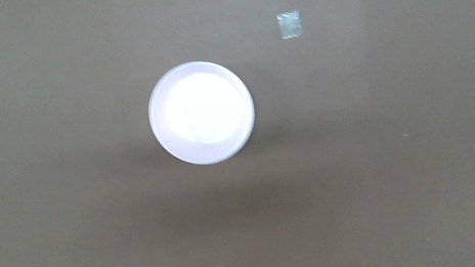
| the white round plastic bowl near x=201, y=104_width | 12.7cm |
| the white round plastic bowl near x=201, y=104 camera distance | 49.6cm |
